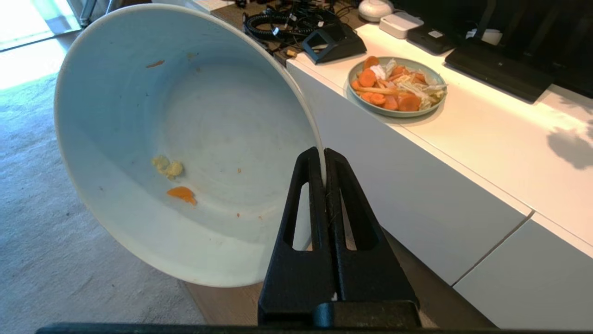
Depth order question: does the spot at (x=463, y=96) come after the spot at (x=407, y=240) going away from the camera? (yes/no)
no
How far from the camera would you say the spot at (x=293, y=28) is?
Its depth is about 0.797 m.
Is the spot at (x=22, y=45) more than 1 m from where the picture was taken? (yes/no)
yes
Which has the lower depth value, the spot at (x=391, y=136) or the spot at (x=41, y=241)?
Looks like the spot at (x=391, y=136).
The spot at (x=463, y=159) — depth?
Roughly 0.510 m from the viewpoint.
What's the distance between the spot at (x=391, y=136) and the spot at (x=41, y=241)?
I get 1.006 m.
